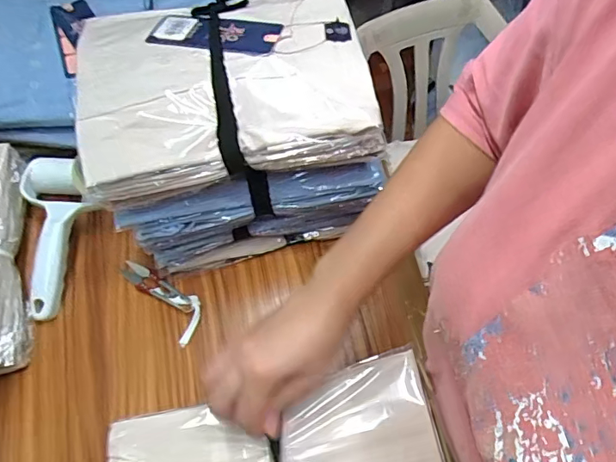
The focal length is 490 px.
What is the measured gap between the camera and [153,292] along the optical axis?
0.554 meters

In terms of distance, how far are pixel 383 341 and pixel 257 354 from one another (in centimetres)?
22.5

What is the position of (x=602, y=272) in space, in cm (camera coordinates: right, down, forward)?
(11.7, 1.6, 17.9)

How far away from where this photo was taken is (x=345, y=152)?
438 millimetres

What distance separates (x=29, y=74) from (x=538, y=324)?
647mm

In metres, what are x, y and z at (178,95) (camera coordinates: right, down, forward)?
(-0.108, -0.114, 0.442)

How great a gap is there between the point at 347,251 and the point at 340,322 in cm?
5.6

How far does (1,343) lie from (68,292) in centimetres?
8.6

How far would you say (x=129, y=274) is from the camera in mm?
569

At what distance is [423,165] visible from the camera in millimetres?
384

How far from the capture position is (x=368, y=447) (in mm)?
361

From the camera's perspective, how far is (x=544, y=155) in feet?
0.694

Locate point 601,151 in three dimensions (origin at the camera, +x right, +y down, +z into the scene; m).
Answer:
(0.118, -0.032, 0.184)

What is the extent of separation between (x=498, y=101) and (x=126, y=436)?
376mm

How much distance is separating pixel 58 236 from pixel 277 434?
1.125 ft

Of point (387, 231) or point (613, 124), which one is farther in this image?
point (387, 231)

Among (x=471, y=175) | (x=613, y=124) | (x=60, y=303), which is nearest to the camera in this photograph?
(x=613, y=124)

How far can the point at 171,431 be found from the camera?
39.3 cm

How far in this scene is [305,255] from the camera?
22.51 inches

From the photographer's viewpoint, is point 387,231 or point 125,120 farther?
point 125,120

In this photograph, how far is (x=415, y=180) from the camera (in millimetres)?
384

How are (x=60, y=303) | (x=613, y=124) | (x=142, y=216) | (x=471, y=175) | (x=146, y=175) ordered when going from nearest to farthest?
1. (x=613, y=124)
2. (x=471, y=175)
3. (x=146, y=175)
4. (x=142, y=216)
5. (x=60, y=303)

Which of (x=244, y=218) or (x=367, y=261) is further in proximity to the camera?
(x=244, y=218)
